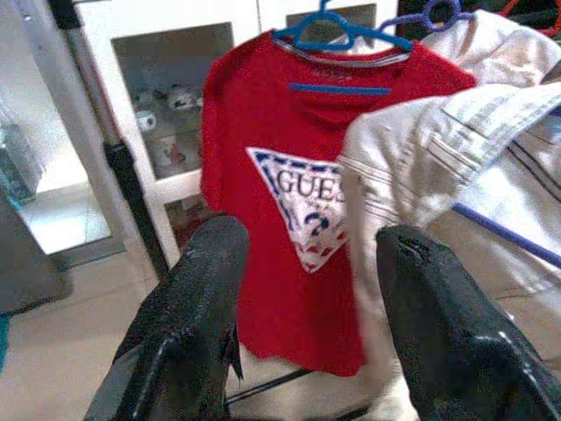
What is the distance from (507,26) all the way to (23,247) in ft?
3.731

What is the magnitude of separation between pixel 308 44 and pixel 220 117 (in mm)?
177

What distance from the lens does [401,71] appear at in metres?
0.392

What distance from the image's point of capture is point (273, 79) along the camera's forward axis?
446 mm

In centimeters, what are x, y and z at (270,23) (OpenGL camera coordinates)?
(-2.7, 38.7, -73.4)

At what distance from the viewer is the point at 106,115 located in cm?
37.6

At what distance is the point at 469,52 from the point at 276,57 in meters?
0.218

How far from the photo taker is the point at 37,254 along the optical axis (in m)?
0.979

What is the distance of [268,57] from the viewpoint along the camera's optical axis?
1.419ft

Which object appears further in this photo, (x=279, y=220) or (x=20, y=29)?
(x=20, y=29)

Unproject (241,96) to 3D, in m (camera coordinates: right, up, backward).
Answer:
(-0.057, 0.156, -0.486)

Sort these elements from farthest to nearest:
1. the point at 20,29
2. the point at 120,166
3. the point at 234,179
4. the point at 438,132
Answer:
the point at 20,29 → the point at 234,179 → the point at 120,166 → the point at 438,132

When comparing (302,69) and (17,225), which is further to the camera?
(17,225)

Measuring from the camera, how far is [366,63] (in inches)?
15.49

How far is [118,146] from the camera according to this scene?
0.388 metres

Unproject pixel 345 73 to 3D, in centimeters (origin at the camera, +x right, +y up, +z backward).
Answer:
(7.2, 15.9, -41.3)

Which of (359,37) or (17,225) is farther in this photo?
(17,225)

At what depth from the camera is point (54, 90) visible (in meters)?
0.944

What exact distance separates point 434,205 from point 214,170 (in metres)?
0.375

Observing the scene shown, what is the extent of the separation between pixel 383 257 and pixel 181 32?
73.8 centimetres

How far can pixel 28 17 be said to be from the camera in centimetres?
84.3

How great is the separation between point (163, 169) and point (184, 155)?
0.059 meters

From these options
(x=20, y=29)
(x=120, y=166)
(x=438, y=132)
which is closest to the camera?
(x=438, y=132)
